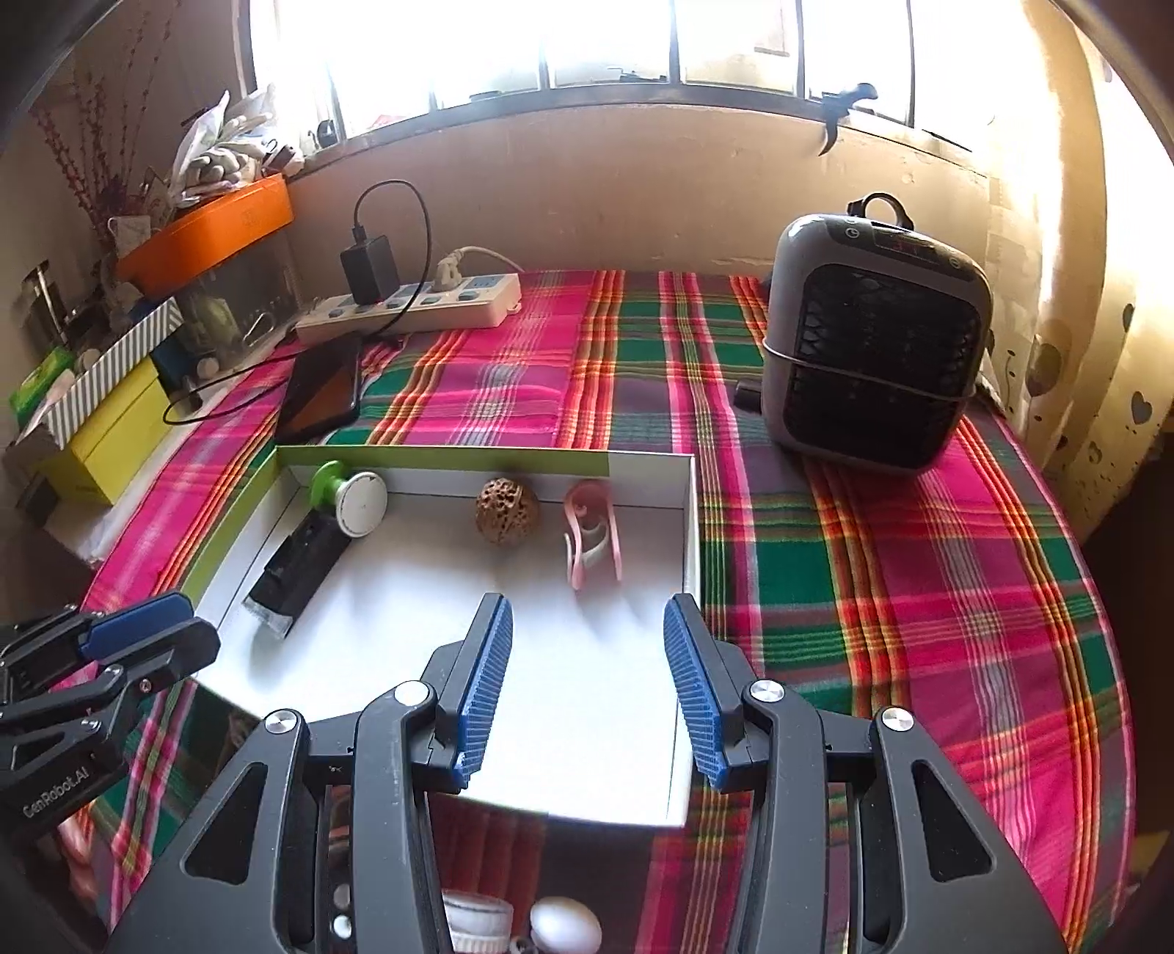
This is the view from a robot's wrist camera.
If you faced the camera, which of your ears, right or left, would be farther from the grey fan heater? Answer in JSON.
Answer:
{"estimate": "right"}
If the pink clip slid steadily leftward across the picture while the grey fan heater stayed put, would their side-to-side gap shrink at first? Answer in JSON.
Answer:
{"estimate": "no"}
Suppose the arm on whichever side of the frame is closer handles the phone. Is that the left-side arm? Answer in JSON.
Answer:
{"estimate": "yes"}
For the power strip and the brown walnut to be equally far from the camera by moving only the brown walnut, should the brown walnut go away from the camera or toward the camera? Answer in JSON.
Answer:
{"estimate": "away from the camera"}
If a marble started at the phone and rolled straight toward the right edge of the photo, would it cross the photo's centre line? Answer in JSON.
Answer:
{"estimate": "yes"}
